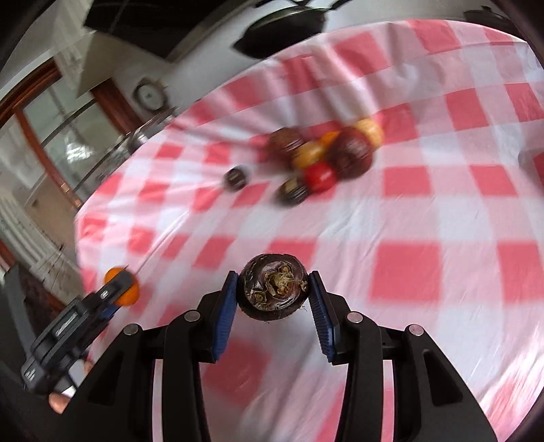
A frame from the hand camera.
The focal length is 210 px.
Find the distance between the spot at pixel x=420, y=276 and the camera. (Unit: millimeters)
126 millimeters.
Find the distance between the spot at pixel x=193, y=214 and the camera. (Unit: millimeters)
390 millimeters.
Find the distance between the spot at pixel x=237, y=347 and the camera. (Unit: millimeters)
158 millimeters.
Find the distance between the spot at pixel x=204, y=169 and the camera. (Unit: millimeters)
397 millimeters.
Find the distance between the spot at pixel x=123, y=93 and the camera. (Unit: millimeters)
1059 millimeters.
